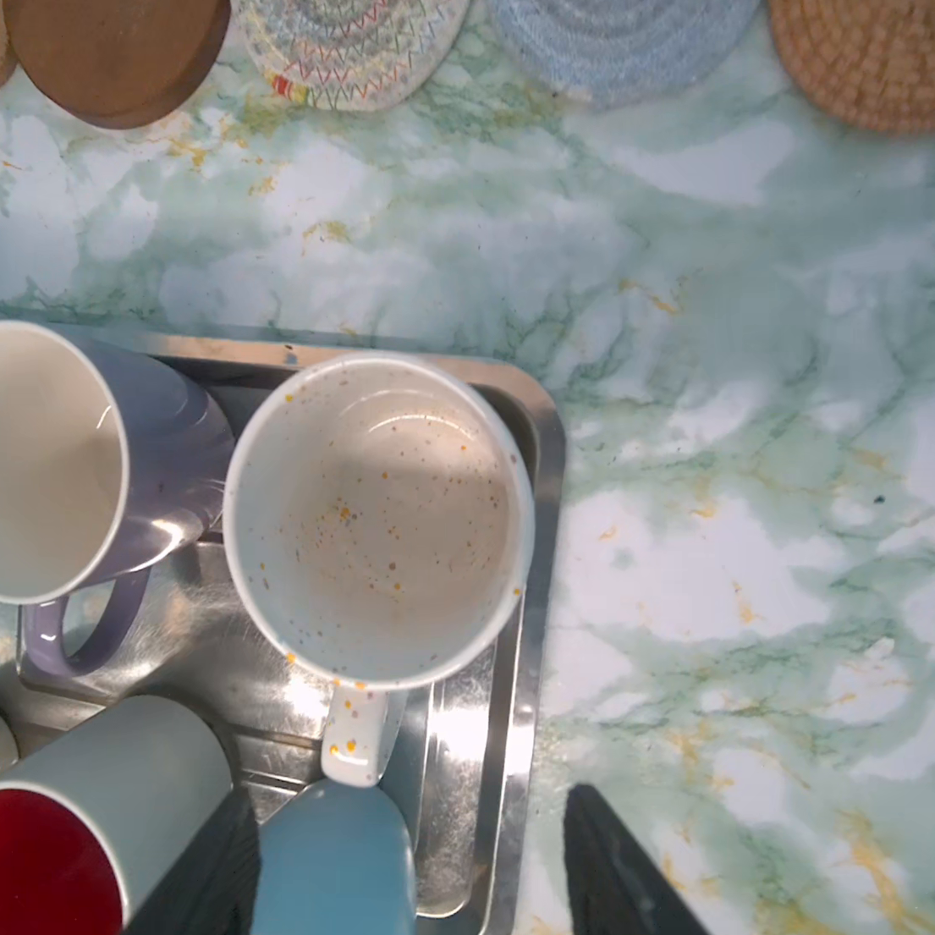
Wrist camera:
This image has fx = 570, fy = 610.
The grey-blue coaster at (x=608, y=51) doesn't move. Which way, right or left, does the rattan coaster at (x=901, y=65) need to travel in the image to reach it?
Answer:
left
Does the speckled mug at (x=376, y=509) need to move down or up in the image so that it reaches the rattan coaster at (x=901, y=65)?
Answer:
up
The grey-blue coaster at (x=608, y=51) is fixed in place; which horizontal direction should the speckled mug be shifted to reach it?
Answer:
right
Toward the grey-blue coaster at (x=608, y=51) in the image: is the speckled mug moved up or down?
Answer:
up
